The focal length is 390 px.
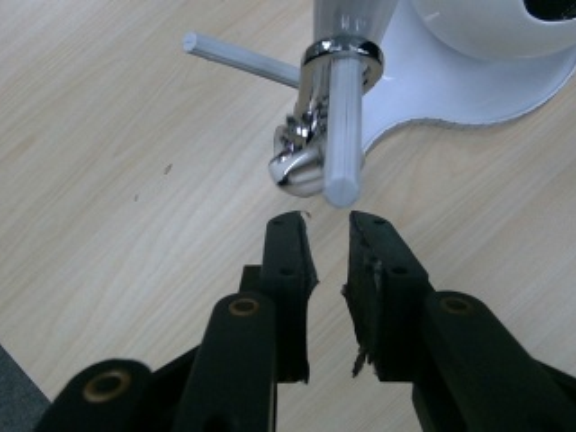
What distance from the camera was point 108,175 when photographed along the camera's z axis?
30.2 cm

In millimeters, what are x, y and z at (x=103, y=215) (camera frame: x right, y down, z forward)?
(-141, -1, 301)

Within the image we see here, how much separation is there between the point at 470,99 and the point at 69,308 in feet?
1.104

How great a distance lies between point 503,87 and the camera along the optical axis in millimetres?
275

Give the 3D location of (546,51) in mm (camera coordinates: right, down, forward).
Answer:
(151, -96, 224)

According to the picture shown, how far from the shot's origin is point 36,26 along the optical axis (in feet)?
1.018

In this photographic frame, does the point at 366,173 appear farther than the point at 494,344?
Yes

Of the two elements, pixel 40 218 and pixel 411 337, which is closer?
pixel 411 337

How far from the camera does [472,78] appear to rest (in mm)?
277

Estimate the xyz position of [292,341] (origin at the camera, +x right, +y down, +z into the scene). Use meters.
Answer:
(0.001, 0.025, 0.079)

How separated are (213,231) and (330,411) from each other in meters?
0.159

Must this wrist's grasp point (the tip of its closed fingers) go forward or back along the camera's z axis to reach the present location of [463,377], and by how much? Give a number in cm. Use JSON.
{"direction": "back", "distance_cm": 5.9}

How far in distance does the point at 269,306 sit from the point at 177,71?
0.276m

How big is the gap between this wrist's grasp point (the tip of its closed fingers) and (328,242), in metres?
0.179

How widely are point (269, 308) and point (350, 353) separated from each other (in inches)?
9.35

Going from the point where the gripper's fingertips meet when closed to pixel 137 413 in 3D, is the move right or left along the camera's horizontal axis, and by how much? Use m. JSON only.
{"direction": "left", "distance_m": 0.032}

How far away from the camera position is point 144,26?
0.305 m

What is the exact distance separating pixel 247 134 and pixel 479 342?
0.258m

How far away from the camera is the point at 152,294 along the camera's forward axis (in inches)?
11.69

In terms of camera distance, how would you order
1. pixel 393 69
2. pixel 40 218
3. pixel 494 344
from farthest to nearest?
pixel 40 218, pixel 393 69, pixel 494 344

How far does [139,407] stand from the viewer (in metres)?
0.054

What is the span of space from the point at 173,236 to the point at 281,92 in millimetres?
137

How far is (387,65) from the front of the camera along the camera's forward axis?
0.281 m

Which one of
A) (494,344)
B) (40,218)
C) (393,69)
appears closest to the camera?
(494,344)

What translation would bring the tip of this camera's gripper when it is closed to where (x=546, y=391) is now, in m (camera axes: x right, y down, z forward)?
(0.022, 0.016, -0.063)

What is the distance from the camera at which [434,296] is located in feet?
0.243
